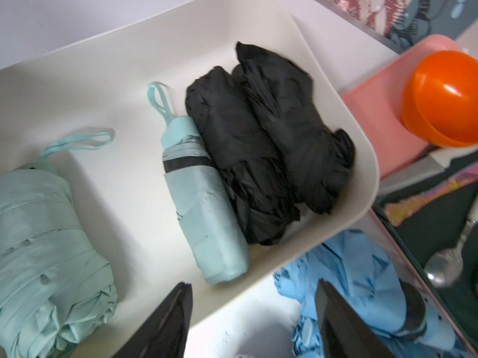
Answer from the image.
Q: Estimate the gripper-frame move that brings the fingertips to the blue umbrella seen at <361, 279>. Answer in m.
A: Right 0.098m, down 0.070m, forward 0.062m.
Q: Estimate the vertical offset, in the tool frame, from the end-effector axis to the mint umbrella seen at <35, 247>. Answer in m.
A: Down 0.034m.
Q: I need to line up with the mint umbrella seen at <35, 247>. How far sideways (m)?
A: Left 0.178m.
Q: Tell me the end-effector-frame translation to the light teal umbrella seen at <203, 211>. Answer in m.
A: Left 0.046m, down 0.021m, forward 0.088m.
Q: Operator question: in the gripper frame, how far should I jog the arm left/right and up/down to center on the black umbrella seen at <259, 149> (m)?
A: Right 0.005m, up 0.024m.
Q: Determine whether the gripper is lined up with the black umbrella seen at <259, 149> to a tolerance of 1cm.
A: No.
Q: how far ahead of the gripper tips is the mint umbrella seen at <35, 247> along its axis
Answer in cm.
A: 5.9cm.
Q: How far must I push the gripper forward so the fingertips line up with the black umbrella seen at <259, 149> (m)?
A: 0.121m.
